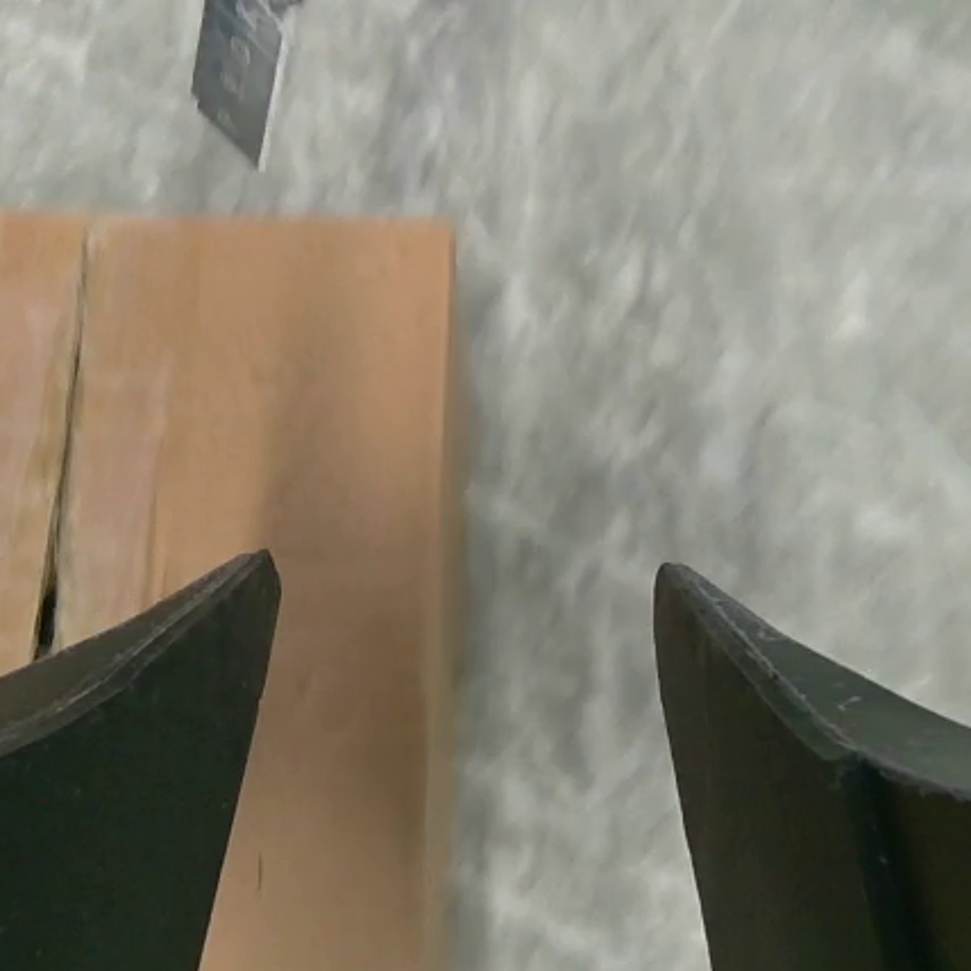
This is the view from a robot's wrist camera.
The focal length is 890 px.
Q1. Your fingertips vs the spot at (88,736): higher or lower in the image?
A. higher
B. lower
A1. A.

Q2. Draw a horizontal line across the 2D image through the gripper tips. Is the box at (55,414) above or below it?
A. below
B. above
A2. B.

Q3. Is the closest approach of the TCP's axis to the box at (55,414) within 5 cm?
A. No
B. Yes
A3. A.

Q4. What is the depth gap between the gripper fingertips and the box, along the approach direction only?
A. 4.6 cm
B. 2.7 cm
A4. A.

